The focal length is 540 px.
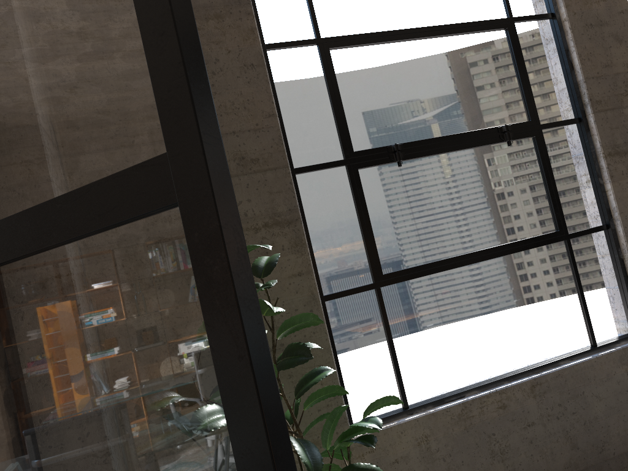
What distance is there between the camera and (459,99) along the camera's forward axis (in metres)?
2.91

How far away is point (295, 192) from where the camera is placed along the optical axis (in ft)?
8.33

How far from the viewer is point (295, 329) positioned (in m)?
1.92

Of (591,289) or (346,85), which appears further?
(591,289)

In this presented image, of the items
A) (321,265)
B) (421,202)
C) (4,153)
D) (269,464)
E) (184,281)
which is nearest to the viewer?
(269,464)

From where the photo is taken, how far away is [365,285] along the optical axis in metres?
2.64

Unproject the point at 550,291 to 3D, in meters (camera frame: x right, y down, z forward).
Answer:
(1.27, 0.30, 2.93)

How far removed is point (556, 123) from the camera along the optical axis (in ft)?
9.99

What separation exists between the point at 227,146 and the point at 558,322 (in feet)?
6.44

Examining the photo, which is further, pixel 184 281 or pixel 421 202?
pixel 421 202

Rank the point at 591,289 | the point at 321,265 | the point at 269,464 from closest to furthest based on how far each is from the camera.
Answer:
the point at 269,464 < the point at 321,265 < the point at 591,289

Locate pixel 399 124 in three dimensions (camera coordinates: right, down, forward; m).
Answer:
(0.44, -0.57, 2.80)

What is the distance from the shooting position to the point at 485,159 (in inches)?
114

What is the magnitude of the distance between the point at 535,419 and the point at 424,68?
1886 mm

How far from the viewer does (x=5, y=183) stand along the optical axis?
659 millimetres

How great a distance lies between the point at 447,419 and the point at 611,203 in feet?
5.05

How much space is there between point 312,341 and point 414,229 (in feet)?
2.56

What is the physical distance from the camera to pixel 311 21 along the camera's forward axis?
8.95 feet

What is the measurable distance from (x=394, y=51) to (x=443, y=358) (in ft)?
5.23

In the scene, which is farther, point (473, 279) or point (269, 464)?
point (473, 279)

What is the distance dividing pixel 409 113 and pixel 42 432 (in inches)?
97.4

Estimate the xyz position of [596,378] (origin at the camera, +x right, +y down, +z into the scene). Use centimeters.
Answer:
(148, 75, 286)

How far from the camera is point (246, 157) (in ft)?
8.16
